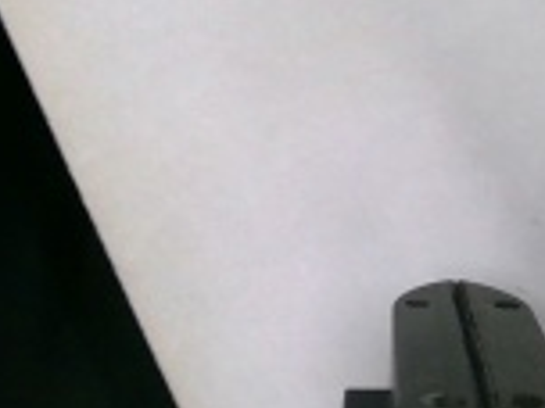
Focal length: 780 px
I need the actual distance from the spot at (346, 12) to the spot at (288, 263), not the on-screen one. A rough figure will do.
roughly 4 centimeters
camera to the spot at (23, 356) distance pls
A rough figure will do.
roughly 22 centimeters
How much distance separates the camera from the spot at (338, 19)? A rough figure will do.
roughly 13 centimeters
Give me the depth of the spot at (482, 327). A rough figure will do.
roughly 9 centimeters
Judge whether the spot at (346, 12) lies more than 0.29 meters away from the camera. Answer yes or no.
no
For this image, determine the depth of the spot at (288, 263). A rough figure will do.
roughly 12 centimeters
